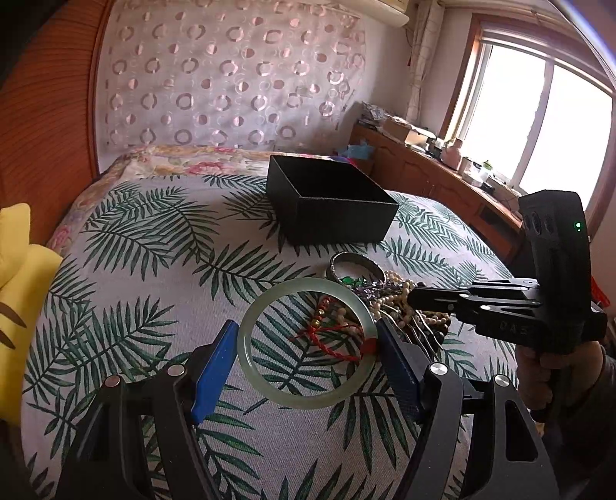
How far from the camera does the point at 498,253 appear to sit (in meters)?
1.005

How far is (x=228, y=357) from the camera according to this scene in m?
0.099

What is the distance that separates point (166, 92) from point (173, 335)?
2098 mm

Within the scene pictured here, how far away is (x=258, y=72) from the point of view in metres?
1.456

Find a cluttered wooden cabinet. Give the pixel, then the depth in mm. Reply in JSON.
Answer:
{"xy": [443, 169], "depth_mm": 1284}

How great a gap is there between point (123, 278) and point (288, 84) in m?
2.113

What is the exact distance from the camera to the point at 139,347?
0.129 metres

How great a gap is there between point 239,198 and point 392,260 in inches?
8.38

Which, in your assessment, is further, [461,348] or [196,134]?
[196,134]

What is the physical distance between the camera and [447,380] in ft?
0.211

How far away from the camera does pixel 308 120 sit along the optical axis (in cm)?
189.2

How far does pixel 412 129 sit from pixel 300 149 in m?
1.058

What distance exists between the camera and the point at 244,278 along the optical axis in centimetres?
20.2

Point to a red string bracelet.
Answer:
(335,339)

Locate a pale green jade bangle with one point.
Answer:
(306, 400)

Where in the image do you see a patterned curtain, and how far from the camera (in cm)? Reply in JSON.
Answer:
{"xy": [231, 77], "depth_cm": 141.4}

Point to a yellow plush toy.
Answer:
(19, 292)

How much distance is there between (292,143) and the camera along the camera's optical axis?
2.019 m

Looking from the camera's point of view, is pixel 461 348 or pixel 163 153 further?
pixel 163 153

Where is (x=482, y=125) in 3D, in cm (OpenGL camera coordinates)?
(147.1, 114.6, -132.0)

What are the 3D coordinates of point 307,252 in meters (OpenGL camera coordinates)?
(0.000, 0.010, -0.248)

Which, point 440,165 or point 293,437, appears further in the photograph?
point 440,165
